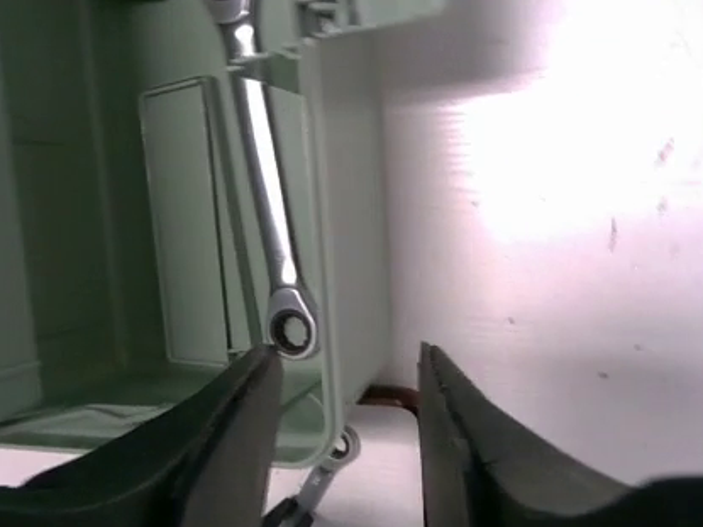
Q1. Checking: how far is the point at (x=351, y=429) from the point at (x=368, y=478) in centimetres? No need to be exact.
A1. 3

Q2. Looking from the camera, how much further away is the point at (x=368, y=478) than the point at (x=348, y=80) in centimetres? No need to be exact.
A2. 8

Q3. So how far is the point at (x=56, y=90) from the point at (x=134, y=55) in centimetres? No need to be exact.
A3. 5

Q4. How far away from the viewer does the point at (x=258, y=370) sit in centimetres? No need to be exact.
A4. 12

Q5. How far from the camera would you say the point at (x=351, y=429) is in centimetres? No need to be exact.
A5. 38

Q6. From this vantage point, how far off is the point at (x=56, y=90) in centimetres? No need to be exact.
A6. 38

